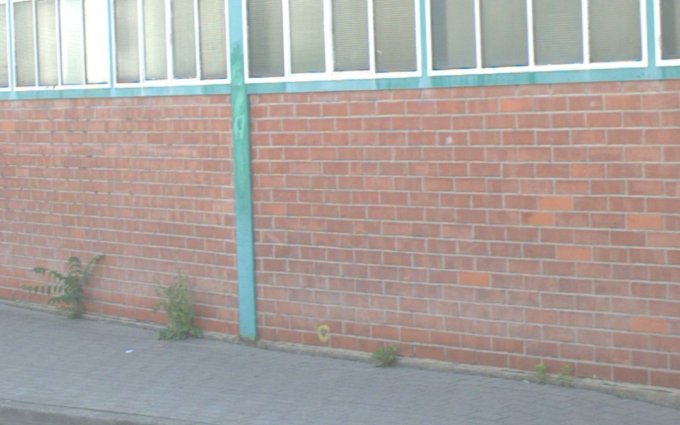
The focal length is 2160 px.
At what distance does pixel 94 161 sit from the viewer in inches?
587

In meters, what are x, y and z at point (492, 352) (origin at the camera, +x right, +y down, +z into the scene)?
(0.80, 0.73, 11.40)

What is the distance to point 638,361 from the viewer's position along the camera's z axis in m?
10.6

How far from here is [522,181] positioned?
439 inches

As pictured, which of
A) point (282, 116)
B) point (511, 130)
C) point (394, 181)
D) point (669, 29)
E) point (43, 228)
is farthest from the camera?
point (43, 228)

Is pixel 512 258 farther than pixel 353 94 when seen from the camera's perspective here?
No

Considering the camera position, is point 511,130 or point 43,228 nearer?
point 511,130

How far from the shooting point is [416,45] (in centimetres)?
1286

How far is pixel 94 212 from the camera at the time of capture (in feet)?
49.0

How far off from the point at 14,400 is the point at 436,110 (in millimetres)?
2790

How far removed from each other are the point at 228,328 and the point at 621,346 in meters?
3.40

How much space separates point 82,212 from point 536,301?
4877 millimetres

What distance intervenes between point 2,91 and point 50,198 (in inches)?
42.0

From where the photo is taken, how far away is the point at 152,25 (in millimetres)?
14327

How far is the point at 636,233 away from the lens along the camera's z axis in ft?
34.6

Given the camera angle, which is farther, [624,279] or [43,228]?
[43,228]

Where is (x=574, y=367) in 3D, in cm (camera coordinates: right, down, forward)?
(118, 78, 1095)

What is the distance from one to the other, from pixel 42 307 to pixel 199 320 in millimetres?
2493

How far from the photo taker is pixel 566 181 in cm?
1088

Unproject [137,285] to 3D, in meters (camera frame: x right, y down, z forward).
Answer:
(-1.36, 0.48, 14.43)

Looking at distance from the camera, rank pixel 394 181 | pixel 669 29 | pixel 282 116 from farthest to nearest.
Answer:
pixel 282 116 > pixel 394 181 > pixel 669 29

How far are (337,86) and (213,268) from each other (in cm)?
183

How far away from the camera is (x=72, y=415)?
11.2 meters
